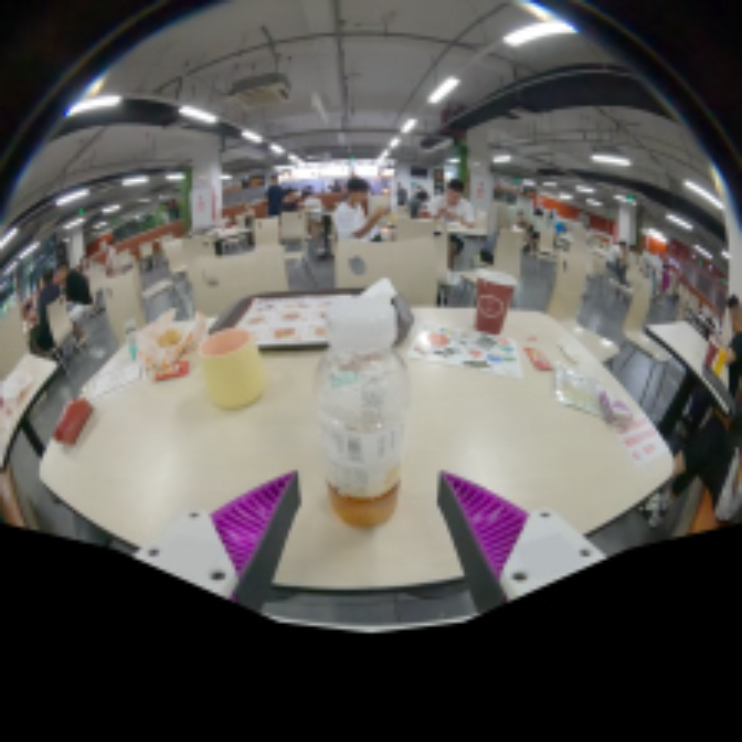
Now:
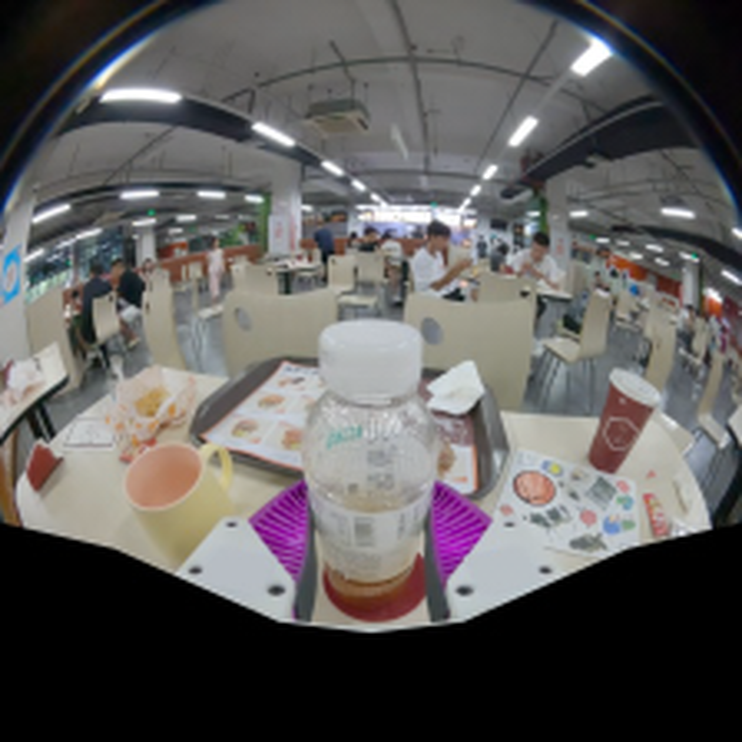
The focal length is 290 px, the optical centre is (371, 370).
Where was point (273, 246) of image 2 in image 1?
[196, 220]
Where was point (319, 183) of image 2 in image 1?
[238, 152]
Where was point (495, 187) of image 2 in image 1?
[414, 138]
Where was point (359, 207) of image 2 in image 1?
[276, 168]
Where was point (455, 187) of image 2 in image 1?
[373, 140]
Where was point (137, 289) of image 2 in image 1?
[82, 286]
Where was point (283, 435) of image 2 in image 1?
[273, 333]
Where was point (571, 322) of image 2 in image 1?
[487, 255]
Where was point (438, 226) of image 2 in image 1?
[359, 182]
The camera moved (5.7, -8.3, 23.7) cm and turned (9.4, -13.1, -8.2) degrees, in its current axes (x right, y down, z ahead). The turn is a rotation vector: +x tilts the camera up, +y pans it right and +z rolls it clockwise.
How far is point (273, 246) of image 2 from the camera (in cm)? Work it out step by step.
Match in image 1: (196, 220)
Lens distortion: too large to triangulate
Estimated depth ≈ 654.7 cm
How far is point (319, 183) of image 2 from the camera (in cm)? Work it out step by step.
Match in image 1: (238, 152)
Lens distortion: too large to triangulate
Estimated depth ≈ 659.5 cm
